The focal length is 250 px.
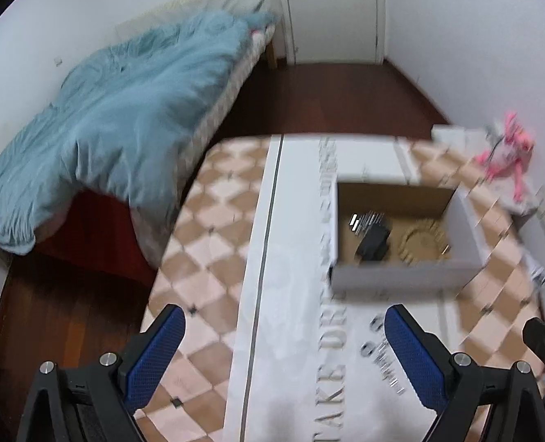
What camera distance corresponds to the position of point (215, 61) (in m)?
0.663

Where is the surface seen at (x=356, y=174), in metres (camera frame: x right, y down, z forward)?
(0.138, -0.078, 0.398)

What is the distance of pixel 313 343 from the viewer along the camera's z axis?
0.249 meters

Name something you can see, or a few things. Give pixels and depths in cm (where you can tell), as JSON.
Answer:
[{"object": "dark comb-like hair clip", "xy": [372, 234], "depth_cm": 26.2}, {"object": "round gold chain necklace", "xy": [425, 241]}, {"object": "white runner", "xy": [281, 283], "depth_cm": 30.0}, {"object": "open white cardboard box", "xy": [404, 277], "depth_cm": 23.4}]

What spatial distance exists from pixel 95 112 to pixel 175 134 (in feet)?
0.620

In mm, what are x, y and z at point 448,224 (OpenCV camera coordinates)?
(246, 1, 289)

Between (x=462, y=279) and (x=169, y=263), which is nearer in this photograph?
(x=462, y=279)

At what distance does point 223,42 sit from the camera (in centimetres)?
78.9

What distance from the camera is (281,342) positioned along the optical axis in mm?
255

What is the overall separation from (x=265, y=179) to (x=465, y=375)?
1.293 feet

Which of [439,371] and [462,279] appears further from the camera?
[462,279]

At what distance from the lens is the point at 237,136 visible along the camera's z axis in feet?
4.395

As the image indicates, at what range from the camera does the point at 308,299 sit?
11.10 inches

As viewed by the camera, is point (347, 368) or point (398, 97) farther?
point (398, 97)

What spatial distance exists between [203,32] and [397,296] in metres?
1.462

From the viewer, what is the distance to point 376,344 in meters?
0.235

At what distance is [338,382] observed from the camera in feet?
0.712

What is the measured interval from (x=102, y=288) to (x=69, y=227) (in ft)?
1.545
